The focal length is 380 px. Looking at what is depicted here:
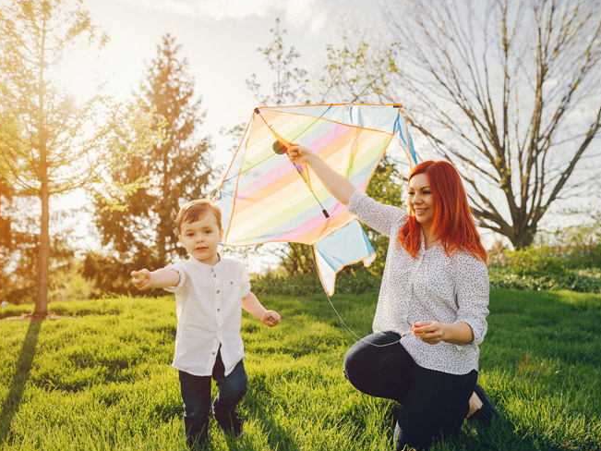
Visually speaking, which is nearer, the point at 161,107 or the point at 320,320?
the point at 320,320

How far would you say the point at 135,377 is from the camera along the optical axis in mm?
3728

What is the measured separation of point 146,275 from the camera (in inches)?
85.6

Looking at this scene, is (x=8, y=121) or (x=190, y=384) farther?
(x=8, y=121)

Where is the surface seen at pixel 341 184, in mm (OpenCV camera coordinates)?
(297, -299, 2765)

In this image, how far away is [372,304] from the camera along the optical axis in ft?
23.2

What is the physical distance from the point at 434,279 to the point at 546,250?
37.5 feet

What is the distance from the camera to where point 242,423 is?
2.70 meters

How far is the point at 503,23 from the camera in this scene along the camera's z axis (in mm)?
13106

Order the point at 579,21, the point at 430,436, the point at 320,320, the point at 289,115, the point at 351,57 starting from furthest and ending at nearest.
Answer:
1. the point at 579,21
2. the point at 351,57
3. the point at 320,320
4. the point at 289,115
5. the point at 430,436

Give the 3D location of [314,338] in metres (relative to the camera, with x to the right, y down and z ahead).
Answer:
(0.18, 1.45, 4.95)

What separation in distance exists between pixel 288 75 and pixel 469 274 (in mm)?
10009

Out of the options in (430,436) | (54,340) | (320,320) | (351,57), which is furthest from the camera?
(351,57)

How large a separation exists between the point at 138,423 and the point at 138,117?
7.78m

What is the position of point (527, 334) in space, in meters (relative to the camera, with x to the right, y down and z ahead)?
(3.14, 1.49, 5.20)

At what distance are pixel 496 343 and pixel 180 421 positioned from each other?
390 cm

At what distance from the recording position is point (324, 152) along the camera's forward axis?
3.40m

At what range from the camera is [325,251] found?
3.50 metres

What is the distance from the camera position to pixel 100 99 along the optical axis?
8333mm

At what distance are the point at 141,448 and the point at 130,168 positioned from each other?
17926mm

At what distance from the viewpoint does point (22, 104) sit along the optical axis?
295 inches

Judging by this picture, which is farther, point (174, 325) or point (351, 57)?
point (351, 57)

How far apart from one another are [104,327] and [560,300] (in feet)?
26.8
